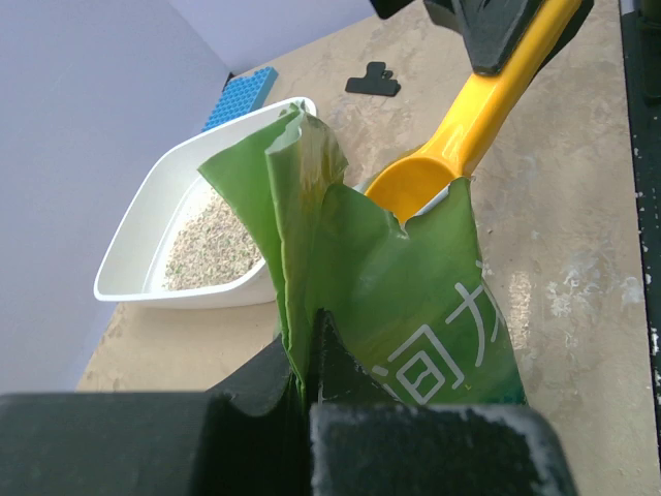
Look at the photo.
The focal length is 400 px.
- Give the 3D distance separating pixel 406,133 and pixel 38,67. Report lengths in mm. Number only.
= 591
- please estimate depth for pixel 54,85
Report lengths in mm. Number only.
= 643
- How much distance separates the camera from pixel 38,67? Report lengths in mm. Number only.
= 628
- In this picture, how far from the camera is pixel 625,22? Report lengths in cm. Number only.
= 39.2
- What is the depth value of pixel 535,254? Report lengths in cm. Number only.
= 32.9
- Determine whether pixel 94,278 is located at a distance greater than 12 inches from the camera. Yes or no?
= yes
